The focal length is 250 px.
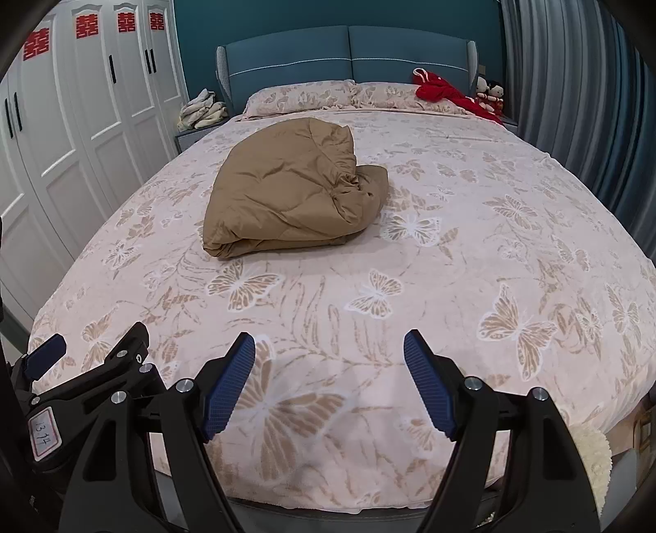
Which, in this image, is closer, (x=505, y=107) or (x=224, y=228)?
(x=224, y=228)

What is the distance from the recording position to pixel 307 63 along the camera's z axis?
132.6 centimetres

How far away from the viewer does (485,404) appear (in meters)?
0.06

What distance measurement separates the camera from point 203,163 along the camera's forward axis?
0.77m

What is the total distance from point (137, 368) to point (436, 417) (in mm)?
127

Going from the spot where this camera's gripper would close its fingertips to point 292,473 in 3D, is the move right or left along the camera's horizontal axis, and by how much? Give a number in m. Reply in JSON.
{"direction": "left", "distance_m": 0.032}

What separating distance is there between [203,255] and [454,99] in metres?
1.64

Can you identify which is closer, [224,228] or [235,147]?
[224,228]

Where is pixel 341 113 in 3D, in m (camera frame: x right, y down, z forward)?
(0.070, -0.798, 1.154)

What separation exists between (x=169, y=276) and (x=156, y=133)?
171.4 cm

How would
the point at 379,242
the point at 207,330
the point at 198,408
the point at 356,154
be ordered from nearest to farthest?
the point at 198,408 < the point at 207,330 < the point at 379,242 < the point at 356,154

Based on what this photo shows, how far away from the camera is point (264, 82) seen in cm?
138.9

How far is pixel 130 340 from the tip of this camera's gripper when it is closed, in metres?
0.11

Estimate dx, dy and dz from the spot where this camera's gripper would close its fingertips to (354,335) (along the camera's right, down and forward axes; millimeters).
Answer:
(28, 39, 133)

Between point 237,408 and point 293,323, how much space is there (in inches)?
4.55

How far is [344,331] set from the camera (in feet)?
0.88

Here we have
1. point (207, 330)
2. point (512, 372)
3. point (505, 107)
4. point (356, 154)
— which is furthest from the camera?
point (505, 107)

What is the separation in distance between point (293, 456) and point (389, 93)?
5.284ft

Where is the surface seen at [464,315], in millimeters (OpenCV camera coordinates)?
(164, 60, 267)

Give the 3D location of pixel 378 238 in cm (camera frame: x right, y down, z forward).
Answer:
(7.7, -4.2, 38.1)

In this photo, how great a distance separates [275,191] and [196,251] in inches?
7.34

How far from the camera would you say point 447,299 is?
0.29 metres

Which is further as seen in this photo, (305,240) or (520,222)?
(520,222)

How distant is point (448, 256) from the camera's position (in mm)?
342

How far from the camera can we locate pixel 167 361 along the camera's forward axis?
24.3 cm

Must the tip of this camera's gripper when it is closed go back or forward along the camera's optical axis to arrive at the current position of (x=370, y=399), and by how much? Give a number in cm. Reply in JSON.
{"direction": "forward", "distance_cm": 8.1}

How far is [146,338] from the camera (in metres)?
0.12
